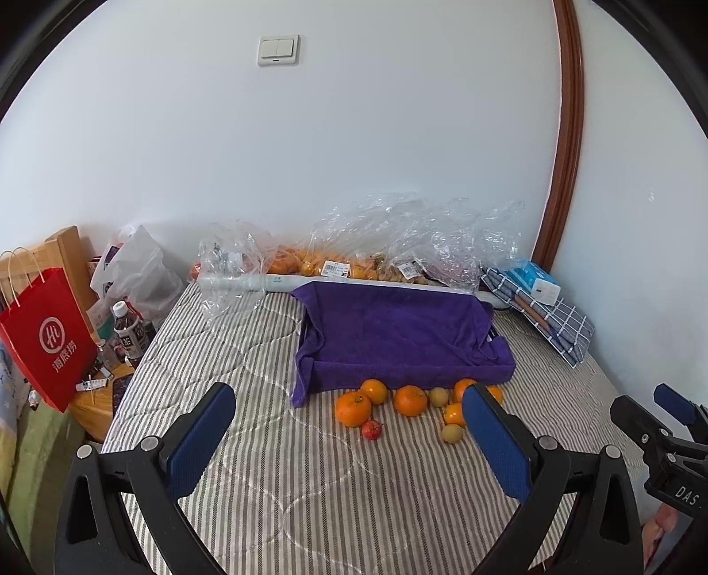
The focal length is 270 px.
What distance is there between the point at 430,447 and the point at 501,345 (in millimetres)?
224

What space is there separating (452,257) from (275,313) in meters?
0.387

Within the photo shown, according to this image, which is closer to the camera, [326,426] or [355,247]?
[326,426]

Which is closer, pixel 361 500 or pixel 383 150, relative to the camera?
pixel 361 500

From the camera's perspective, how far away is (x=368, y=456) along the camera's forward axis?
269 millimetres

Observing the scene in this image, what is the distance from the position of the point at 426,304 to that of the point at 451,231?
180mm

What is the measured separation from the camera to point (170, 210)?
0.547 metres

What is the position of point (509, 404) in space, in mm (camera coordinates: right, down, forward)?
(238, 146, 338)

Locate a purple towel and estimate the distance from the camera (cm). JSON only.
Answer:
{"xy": [398, 336], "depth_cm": 44.0}

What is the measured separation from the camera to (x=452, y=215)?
0.500 meters

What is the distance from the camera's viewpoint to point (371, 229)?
1.966ft

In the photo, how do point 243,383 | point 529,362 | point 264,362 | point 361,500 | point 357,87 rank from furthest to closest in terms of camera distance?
point 357,87, point 529,362, point 264,362, point 243,383, point 361,500

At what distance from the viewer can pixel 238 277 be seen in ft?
1.511

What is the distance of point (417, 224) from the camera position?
586 millimetres

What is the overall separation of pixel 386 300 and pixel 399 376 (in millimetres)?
194

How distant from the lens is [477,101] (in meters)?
0.471

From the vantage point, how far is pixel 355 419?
28.8 cm

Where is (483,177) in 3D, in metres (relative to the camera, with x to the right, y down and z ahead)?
(0.345, -0.333, 0.582)
